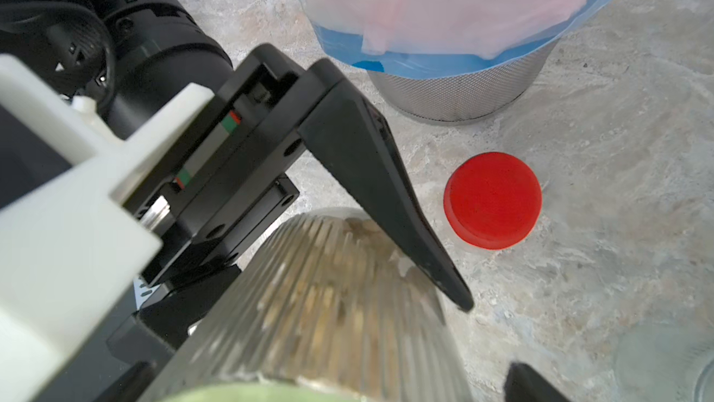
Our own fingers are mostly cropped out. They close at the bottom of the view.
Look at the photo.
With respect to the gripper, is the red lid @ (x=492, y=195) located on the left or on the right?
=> right
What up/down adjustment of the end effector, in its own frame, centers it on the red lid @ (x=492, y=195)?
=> down: 51 mm
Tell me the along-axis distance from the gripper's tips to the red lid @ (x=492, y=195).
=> about 183 mm
